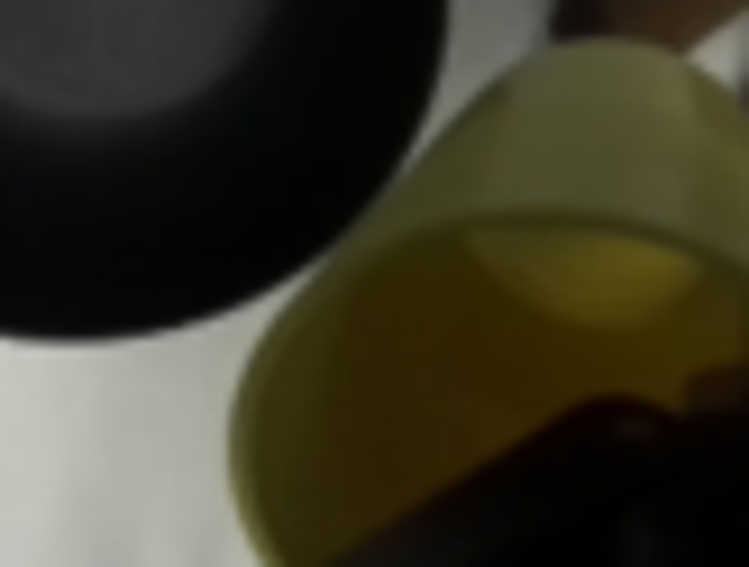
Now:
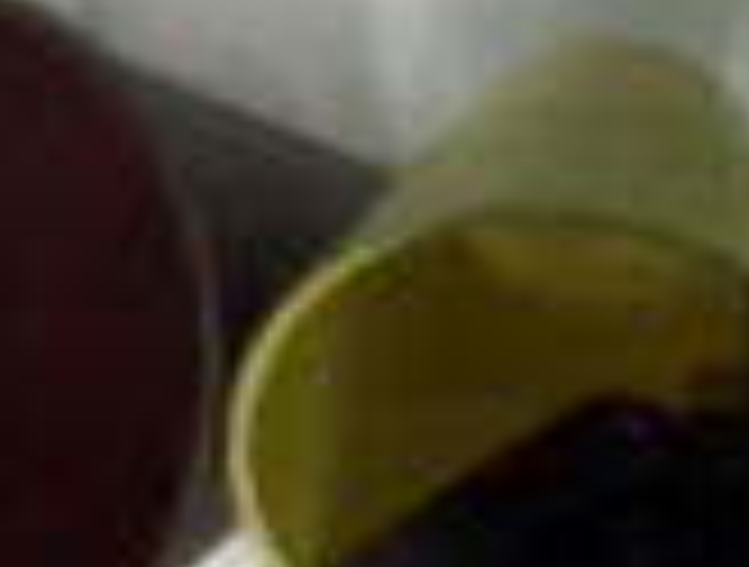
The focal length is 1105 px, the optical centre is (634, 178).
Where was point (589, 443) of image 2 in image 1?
on the gripper
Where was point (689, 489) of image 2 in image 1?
on the gripper
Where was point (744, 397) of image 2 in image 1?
on the gripper
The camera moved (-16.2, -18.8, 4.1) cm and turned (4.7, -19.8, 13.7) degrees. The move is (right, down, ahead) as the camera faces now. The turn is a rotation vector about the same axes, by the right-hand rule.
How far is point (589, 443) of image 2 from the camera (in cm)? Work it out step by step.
Same point in image 1: it moves with the camera, so can't triangulate
Depth by eye ≈ 11.1 cm
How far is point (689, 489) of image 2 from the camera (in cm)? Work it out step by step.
Same point in image 1: it moves with the camera, so can't triangulate
Depth by eye ≈ 11.0 cm
